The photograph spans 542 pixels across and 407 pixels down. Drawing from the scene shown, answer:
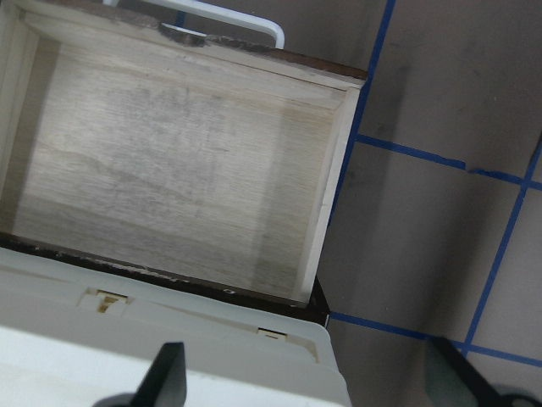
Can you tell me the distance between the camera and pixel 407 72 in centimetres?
48.4

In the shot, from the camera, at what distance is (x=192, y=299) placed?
0.298 metres

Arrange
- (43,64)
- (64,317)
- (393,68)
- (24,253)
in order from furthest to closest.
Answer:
(393,68) → (43,64) → (24,253) → (64,317)

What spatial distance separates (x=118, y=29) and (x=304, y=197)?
0.224 metres

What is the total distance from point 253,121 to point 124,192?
0.145 m

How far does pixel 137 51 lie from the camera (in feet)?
1.179

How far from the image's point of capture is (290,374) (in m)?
0.241

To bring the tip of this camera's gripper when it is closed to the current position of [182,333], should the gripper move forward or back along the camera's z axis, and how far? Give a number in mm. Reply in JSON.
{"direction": "forward", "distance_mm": 95}

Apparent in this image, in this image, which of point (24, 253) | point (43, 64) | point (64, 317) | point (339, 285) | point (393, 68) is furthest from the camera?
point (339, 285)

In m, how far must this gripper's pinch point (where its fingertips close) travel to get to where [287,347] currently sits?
0.113

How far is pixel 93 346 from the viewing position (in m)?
0.225

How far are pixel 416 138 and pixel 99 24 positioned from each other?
0.374m

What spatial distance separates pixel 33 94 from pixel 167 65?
5.25 inches

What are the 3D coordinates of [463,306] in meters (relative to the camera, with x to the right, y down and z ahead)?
(0.261, 0.138, 0.535)

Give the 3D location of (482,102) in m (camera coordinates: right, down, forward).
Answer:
(0.263, -0.129, 0.491)

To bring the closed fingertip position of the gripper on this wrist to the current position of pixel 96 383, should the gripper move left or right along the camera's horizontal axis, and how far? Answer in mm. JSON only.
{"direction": "left", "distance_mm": 115}

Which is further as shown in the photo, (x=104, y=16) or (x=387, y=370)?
(x=387, y=370)

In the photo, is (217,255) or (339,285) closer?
(217,255)

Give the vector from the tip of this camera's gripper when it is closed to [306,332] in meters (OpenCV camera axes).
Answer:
(0.014, 0.038, 0.134)

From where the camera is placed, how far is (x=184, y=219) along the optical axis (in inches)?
15.30

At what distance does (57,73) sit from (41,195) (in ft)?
0.391

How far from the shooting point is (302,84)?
355mm

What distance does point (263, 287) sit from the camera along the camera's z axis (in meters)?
0.394

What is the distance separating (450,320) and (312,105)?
360 millimetres

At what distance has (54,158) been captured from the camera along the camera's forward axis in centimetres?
38.2

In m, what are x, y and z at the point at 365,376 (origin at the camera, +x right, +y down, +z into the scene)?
(0.131, 0.240, 0.550)

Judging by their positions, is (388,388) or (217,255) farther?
(388,388)
